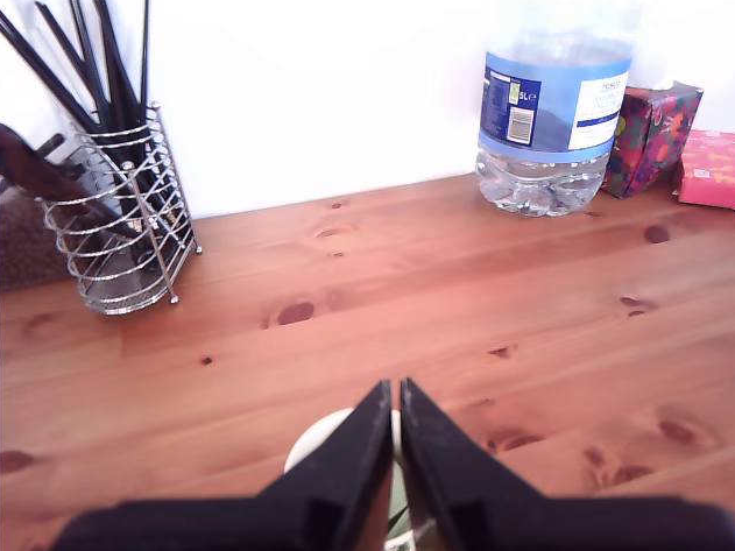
Operator: From the camera's point of view, which is nearer: point x=368, y=372 or point x=51, y=111?
Robot: The nearer one is point x=368, y=372.
Operator: Point x=664, y=351 and point x=707, y=232: how much farther off is the second one?
Robot: My estimate is 147 millimetres.
Operator: Say how far point x=664, y=351 is from point x=51, y=111.
Robot: Roughly 604 millimetres.
Operator: Depth reading at point x=650, y=25?
Robot: 657 millimetres, roughly.
Operator: Quick one: depth of point x=172, y=220?
Robot: That's 532 millimetres.
Operator: Give the depth of point x=468, y=324 relative to the camera.
Robot: The camera is 478 millimetres from point x=468, y=324.
Operator: Estimate the distance that separates point x=468, y=324 and point x=172, y=220.
Robot: Just about 309 millimetres.
